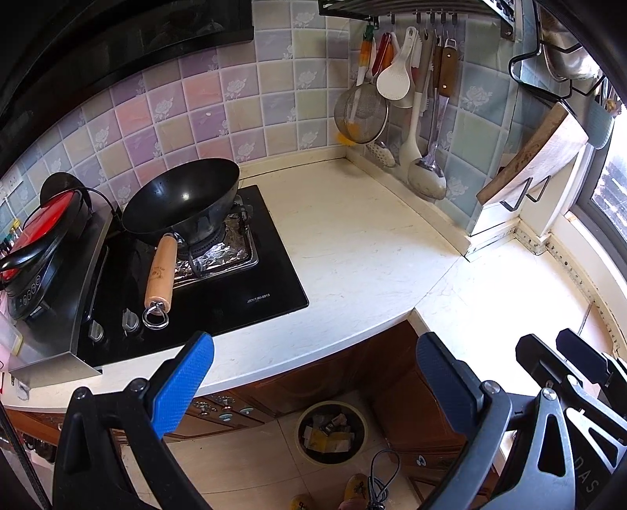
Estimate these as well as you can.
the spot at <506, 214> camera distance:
0.436m
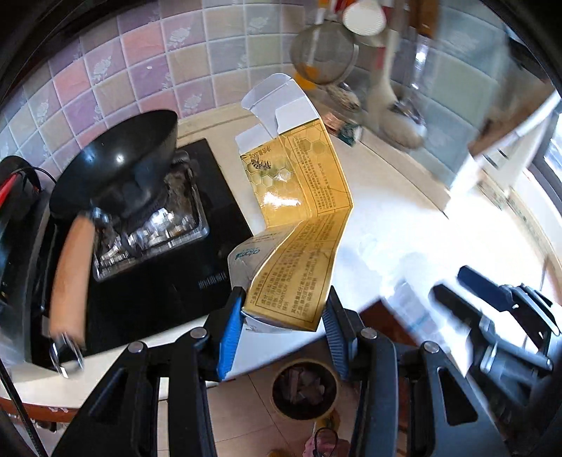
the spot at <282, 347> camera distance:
0.228m
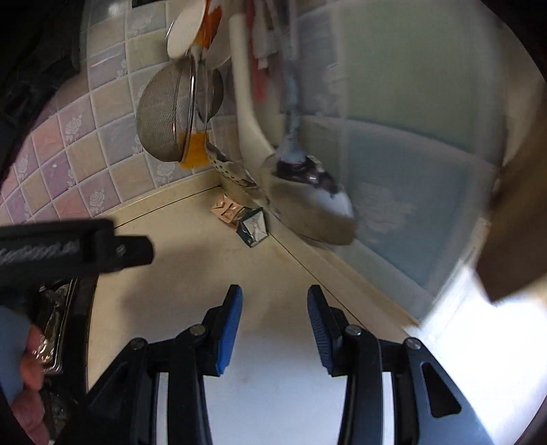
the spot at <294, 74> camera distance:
0.138m
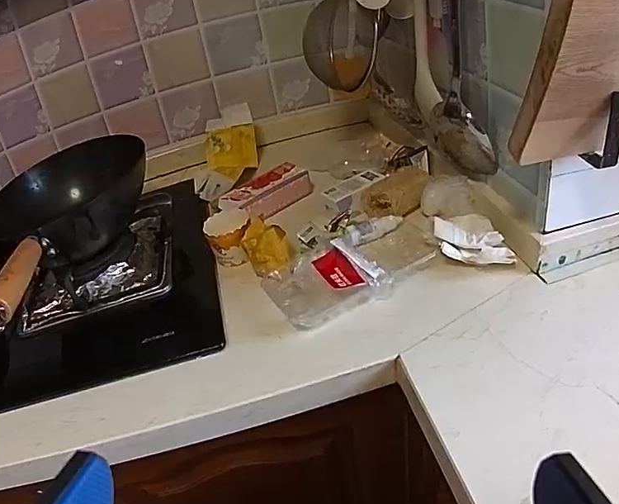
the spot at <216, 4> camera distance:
0.760m
